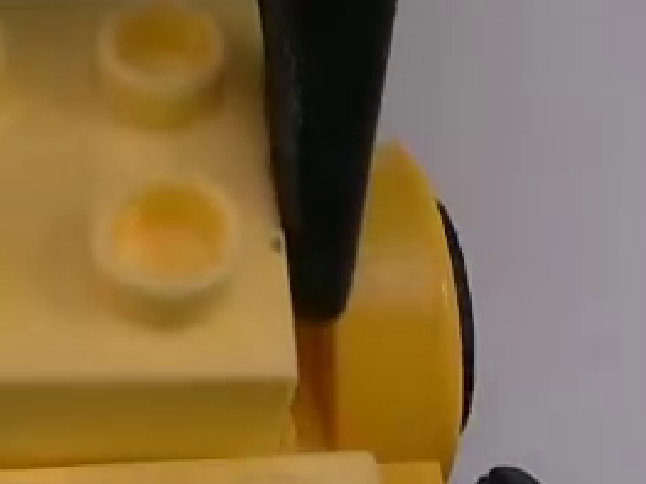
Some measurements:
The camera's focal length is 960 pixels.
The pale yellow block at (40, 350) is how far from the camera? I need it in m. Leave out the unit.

0.06

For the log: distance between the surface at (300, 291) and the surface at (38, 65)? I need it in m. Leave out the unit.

0.03

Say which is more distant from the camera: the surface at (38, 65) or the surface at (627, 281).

surface at (627, 281)

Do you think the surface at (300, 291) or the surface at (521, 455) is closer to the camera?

surface at (300, 291)

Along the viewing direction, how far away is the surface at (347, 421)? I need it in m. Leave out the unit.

0.09

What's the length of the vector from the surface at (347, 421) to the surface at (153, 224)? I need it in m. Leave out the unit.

0.03

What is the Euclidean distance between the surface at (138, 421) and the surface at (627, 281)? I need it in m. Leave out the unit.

0.08

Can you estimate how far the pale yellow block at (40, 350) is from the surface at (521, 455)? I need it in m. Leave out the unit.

0.07

